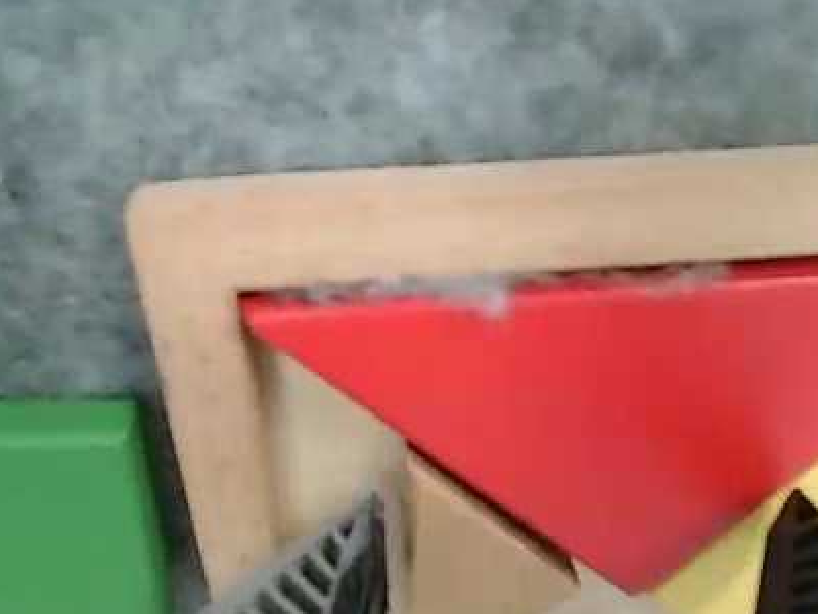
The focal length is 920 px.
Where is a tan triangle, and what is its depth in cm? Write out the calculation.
Pixel: (485, 578)
Edges: (410, 580), (575, 590)
Apparent size = √((575 - 410)² + (590 - 580)²) = 165 px
Actual size ≈ 2.6 cm
Depth = focal length · actual size / apparent size = 920 · 2.6 / 165 = 14.5 cm
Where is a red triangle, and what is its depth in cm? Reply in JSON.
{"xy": [626, 414], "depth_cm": 13.2}
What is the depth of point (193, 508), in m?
0.13
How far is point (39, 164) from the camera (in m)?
0.12
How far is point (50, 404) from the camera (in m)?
0.13
